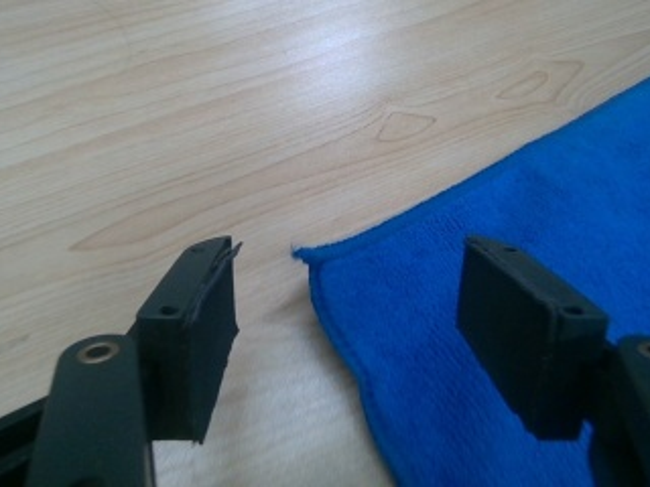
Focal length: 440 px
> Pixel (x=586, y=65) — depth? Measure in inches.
The camera is 9.3 in from pixel (x=586, y=65).
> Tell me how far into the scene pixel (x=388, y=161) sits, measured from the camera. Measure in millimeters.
About 185 mm.
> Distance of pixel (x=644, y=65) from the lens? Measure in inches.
It's about 9.5 in away.
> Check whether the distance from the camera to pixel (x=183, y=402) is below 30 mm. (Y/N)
N
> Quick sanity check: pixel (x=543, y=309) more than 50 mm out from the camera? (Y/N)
Y
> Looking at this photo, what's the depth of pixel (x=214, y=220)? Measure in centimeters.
Close to 16.0 cm.
